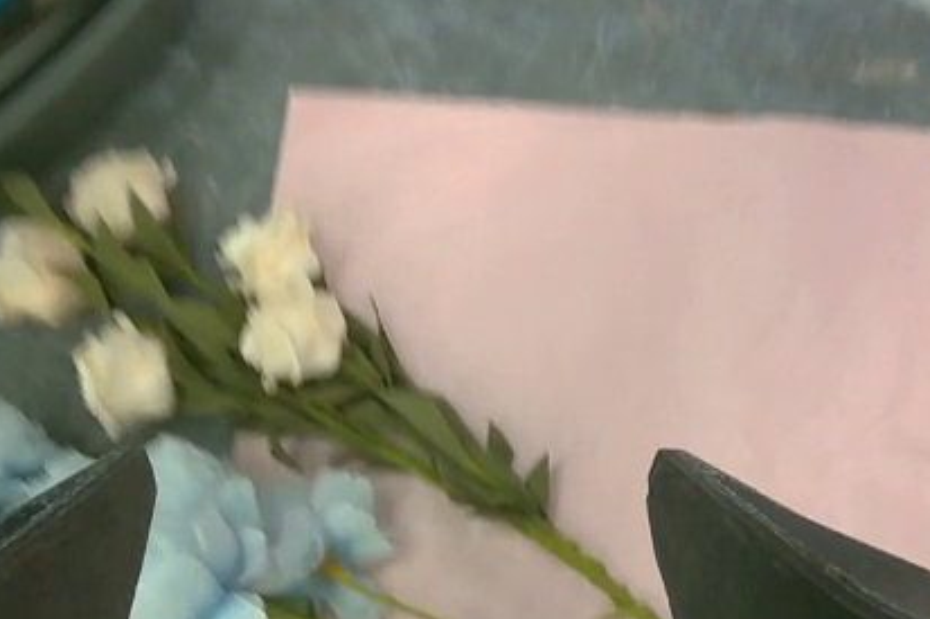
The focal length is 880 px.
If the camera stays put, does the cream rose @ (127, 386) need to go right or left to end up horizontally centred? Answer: right
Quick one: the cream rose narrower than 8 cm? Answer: yes
